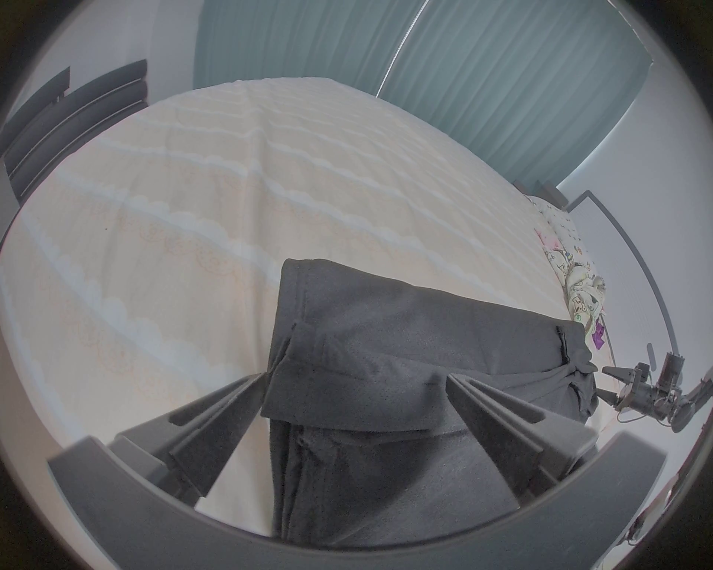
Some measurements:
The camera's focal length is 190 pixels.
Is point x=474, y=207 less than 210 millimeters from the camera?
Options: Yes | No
No
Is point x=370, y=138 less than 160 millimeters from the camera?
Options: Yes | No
No
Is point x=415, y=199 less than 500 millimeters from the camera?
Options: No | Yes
Yes
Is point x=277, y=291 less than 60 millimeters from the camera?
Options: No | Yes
No
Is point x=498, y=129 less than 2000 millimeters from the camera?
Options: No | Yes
Yes
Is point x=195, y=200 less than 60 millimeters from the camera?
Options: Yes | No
No
